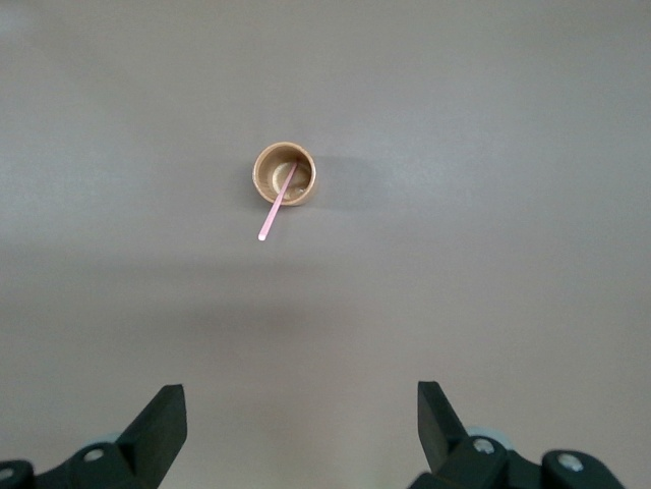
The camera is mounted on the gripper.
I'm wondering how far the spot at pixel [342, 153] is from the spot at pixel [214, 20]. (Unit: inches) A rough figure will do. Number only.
11
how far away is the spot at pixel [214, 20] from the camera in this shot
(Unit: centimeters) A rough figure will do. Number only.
61
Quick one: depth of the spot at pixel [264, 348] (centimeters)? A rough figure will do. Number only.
66
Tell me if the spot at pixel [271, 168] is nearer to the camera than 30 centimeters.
nope
